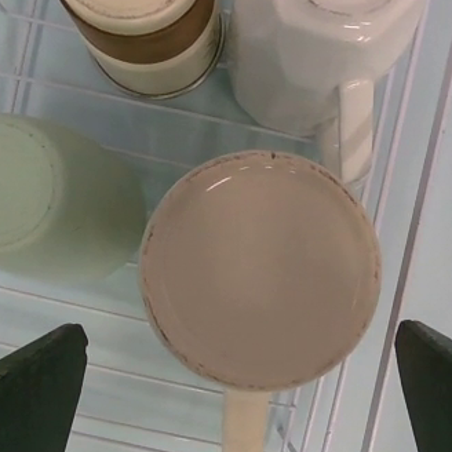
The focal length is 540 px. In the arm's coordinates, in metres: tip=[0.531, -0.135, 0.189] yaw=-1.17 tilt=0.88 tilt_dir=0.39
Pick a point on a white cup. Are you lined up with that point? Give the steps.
White cup: at (328, 4)
Going straight down, the gripper lands at: (239, 328)
Offset right in the picture ~ 0.033 m
Offset up in the picture ~ 0.110 m
Picture right, in the arm's axes = (cos(yaw), sin(yaw)) = (cos(-1.17), sin(-1.17)) = (0.390, -0.921)
Picture up, in the arm's axes = (-sin(yaw), cos(yaw)) = (0.921, 0.390)
Move = offset right * picture right + offset up * picture up = 0.033 * (0.390, -0.921) + 0.110 * (0.921, 0.390) = (0.114, 0.013) m
Target = tip + move = (0.531, -0.135) + (0.114, 0.013) = (0.645, -0.122) m
Distance to move = sqrt(0.114**2 + 0.013**2) = 0.115 m
Lined up (within 0.02 m)? 0.115 >= 0.02, so no
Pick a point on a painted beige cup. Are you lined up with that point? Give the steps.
Painted beige cup: at (261, 265)
Going straight down, the gripper lands at: (239, 328)
Offset right in the picture ~ 0.007 m
Offset up in the picture ~ 0.019 m
Picture right, in the arm's axes = (cos(yaw), sin(yaw)) = (cos(-1.17), sin(-1.17)) = (0.390, -0.921)
Picture up, in the arm's axes = (-sin(yaw), cos(yaw)) = (0.921, 0.390)
Move = offset right * picture right + offset up * picture up = 0.007 * (0.390, -0.921) + 0.019 * (0.921, 0.390) = (0.020, 0.001) m
Target = tip + move = (0.531, -0.135) + (0.020, 0.001) = (0.551, -0.134) m
Distance to move = sqrt(0.020**2 + 0.001**2) = 0.02002 m
Lined up (within 0.02 m)? 0.02002 >= 0.02, so no
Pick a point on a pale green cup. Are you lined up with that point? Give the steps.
Pale green cup: at (28, 196)
Going straight down, the gripper lands at: (239, 328)
Offset right in the picture ~ -0.076 m
Offset up in the picture ~ 0.045 m
Picture right, in the arm's axes = (cos(yaw), sin(yaw)) = (cos(-1.17), sin(-1.17)) = (0.390, -0.921)
Picture up, in the arm's axes = (-sin(yaw), cos(yaw)) = (0.921, 0.390)
Move = offset right * picture right + offset up * picture up = -0.076 * (0.390, -0.921) + 0.045 * (0.921, 0.390) = (0.012, 0.088) m
Target = tip + move = (0.531, -0.135) + (0.012, 0.088) = (0.543, -0.047) m
Distance to move = sqrt(0.012**2 + 0.088**2) = 0.089 m
Lined up (within 0.02 m)? 0.089 >= 0.02, so no
